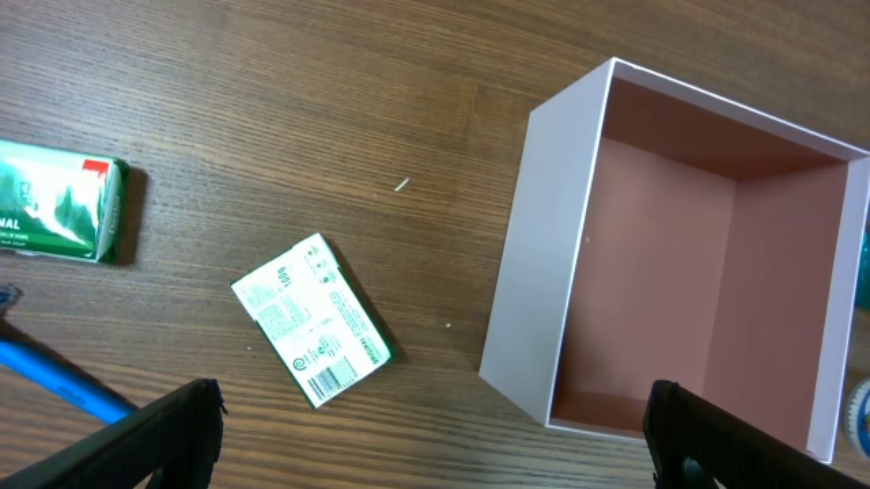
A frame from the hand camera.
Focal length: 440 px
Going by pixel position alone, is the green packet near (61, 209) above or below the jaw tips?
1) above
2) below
1
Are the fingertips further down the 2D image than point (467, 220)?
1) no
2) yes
2
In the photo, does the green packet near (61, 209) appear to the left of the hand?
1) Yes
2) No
1
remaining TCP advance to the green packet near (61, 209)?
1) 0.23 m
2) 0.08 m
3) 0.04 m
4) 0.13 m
4
